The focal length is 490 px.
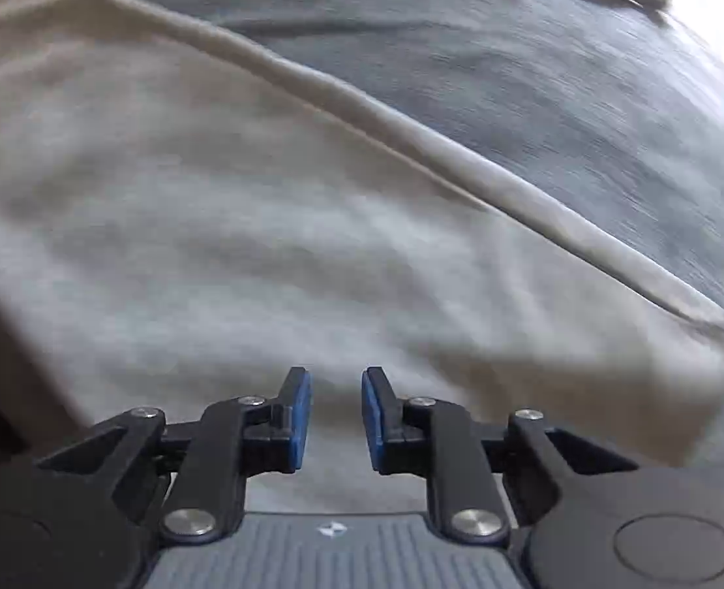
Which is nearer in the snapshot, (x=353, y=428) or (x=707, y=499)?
(x=707, y=499)

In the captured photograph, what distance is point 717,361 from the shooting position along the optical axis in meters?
0.188

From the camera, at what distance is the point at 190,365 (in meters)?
0.166

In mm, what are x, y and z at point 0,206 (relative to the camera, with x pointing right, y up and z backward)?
(-165, 41, -177)

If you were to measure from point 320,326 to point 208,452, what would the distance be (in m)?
0.101

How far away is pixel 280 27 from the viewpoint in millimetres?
227

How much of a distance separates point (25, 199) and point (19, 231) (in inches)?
0.62

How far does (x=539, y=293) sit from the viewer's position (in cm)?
18.5

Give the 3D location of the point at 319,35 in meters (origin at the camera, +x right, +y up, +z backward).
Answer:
(-0.020, 0.134, -0.226)

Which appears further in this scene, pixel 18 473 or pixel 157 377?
pixel 157 377

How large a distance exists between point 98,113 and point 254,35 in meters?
0.088

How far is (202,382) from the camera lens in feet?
0.540

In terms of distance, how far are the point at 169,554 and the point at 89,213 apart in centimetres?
17.2

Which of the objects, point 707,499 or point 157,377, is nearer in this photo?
point 707,499

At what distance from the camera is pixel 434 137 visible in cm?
20.5

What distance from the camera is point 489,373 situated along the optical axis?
176mm

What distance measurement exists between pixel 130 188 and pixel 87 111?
0.056m

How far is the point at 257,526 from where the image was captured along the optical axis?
0.059 m

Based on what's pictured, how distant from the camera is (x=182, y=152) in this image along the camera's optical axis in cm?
19.3

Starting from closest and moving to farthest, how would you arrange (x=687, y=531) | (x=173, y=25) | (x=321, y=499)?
(x=687, y=531) → (x=321, y=499) → (x=173, y=25)

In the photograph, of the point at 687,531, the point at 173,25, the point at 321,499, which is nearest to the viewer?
the point at 687,531

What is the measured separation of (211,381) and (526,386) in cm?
11.6

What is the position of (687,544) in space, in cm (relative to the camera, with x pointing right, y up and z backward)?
(4.4, -3.3, -4.8)
